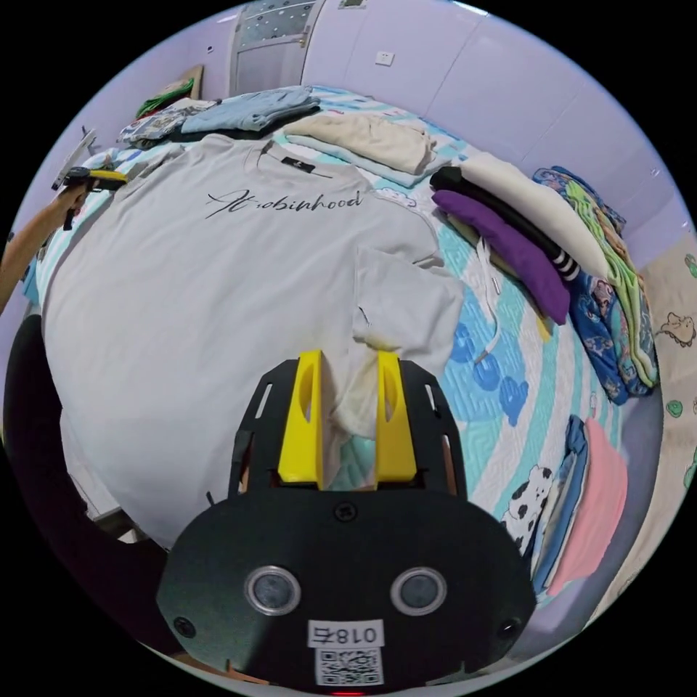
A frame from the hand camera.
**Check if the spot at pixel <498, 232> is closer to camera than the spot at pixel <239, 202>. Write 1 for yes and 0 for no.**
0

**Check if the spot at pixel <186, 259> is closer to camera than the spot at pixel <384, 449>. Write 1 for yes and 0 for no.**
0

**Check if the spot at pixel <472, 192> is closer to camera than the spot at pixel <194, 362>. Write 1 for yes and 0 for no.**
0

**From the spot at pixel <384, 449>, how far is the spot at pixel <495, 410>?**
~7.7 inches

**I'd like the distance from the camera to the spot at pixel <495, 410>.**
Somewhere near 7.5 inches.

